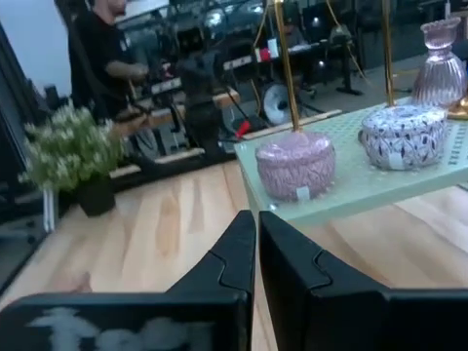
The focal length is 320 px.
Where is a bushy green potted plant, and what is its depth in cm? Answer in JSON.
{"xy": [72, 146], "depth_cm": 57.4}
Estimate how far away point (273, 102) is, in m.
3.22
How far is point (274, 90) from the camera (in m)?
3.25
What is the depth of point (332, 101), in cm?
342.7
